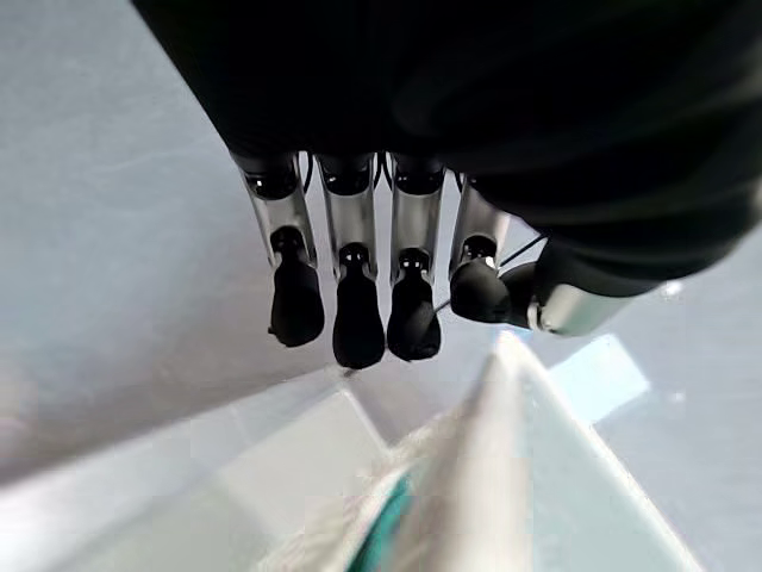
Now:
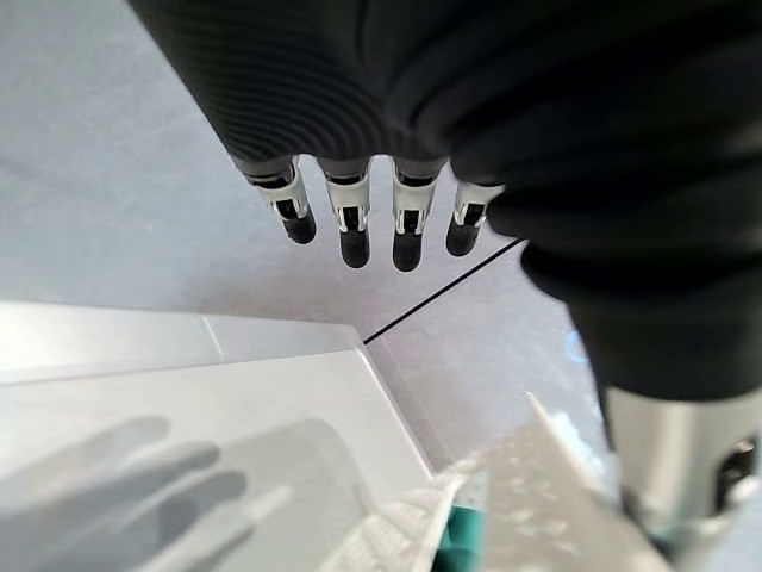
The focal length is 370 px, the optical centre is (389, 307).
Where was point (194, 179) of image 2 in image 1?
[158, 215]
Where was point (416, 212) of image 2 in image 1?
moved
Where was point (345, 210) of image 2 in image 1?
moved
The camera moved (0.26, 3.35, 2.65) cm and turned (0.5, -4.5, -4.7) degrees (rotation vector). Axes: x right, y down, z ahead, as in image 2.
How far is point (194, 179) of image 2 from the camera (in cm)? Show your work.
In image 1: (158, 215)
Lens distortion: small
Without the rotation = (158, 215) rotated by (-0.5, 4.5, 4.7) degrees = (205, 206)
Parallax in y = 206 - 179 = 27 px
Pixels from centre = 206 - 307 = -101 px
Depth = (focal length * move down - pixels from centre * move ahead) / parallax = (370 * 3.35 - (-101) * 2.65) / 27 = (1239.5 - (-267.65)) / 27 = 1507.15 / 27 = 55.8 cm
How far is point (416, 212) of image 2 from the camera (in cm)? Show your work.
In image 1: it moved, so can't triangulate
Depth ≈ 16.9 cm
